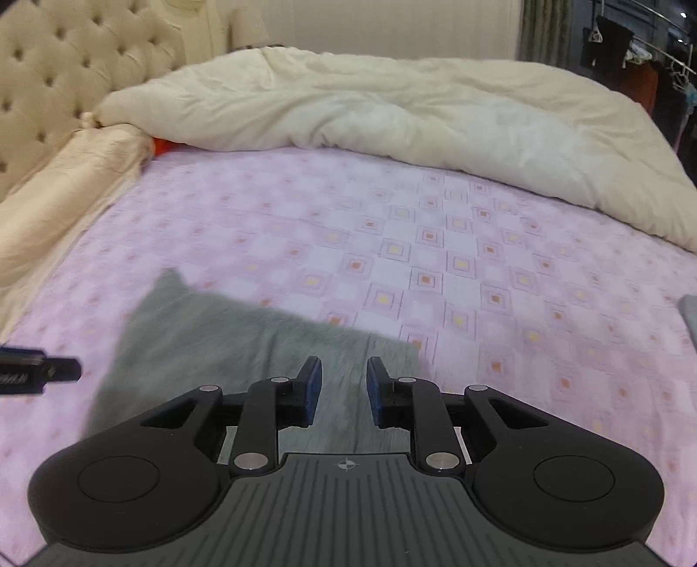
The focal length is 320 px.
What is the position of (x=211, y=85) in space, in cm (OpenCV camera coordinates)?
(-37.6, -57.6, 72.6)

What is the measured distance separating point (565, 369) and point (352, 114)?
0.602 meters

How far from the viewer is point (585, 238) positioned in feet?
1.349

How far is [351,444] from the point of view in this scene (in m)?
0.240

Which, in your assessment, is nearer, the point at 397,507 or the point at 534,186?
the point at 397,507

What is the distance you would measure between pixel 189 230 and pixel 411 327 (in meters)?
0.357

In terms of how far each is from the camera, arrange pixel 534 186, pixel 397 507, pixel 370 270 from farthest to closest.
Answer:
pixel 534 186, pixel 370 270, pixel 397 507

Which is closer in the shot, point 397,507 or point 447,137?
point 397,507

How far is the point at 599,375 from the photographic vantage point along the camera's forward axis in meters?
0.261

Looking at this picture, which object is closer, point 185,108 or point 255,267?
point 255,267

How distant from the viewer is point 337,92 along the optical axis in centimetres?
66.1

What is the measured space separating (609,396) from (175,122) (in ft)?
3.197

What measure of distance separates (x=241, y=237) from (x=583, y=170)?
62.7 centimetres

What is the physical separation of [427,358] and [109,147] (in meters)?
0.792

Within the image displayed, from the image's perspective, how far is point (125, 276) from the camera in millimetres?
384

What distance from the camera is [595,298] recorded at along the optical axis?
33.1cm

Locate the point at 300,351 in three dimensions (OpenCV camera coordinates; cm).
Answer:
(-4.2, 5.8, 30.0)

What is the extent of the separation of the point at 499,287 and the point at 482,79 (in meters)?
0.747

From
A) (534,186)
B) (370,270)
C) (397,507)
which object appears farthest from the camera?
(534,186)

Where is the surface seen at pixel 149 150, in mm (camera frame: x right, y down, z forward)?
(-503, -358, 665)

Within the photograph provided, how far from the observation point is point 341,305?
1.119 feet

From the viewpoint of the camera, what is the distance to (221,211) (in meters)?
0.484

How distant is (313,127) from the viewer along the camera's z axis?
63.3 centimetres
